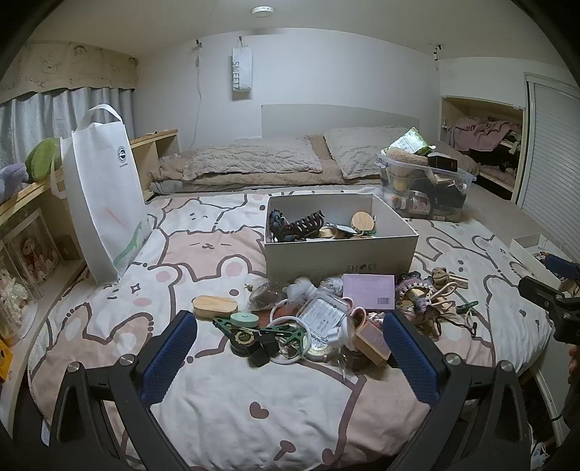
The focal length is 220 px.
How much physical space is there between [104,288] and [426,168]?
1.005 metres

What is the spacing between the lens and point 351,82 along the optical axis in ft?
3.714

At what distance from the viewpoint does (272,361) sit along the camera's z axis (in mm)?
313

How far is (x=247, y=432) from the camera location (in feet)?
0.678

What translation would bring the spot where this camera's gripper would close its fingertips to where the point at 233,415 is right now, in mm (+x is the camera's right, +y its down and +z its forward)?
(-71, 184, 96)

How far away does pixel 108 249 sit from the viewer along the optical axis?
403 mm

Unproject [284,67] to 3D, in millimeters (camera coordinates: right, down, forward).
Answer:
(-20, -1135, 1053)

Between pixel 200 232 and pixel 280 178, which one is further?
pixel 280 178

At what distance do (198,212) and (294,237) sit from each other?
0.423 meters

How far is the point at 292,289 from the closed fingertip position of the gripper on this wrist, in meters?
0.257

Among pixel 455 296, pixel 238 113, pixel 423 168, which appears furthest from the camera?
pixel 238 113

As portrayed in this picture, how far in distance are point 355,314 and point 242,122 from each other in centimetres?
134.2

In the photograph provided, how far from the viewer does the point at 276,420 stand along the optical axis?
0.224 metres

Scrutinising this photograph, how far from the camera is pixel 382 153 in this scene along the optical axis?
2.463ft

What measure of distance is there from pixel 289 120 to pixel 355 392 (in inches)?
56.39

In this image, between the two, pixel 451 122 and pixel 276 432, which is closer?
pixel 276 432

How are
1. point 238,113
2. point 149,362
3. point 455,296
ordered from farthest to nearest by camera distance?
point 238,113 > point 455,296 > point 149,362

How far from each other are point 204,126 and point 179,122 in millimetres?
184

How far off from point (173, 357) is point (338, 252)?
1.166 feet

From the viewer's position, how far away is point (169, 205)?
2.726ft

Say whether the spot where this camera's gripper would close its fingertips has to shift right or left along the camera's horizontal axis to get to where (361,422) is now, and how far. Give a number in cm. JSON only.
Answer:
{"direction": "right", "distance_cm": 9.6}

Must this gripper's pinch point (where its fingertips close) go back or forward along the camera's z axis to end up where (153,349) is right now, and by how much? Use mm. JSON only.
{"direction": "back", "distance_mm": 58}

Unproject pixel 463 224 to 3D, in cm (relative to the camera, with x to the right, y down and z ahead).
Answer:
(69.6, -9.7, 67.4)

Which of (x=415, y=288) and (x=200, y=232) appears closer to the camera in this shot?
(x=415, y=288)

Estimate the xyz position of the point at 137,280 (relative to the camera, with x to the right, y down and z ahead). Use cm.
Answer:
(-36.0, 7.8, 44.5)

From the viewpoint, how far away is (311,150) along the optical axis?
114.9 cm

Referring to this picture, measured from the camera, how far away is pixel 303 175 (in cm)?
102.6
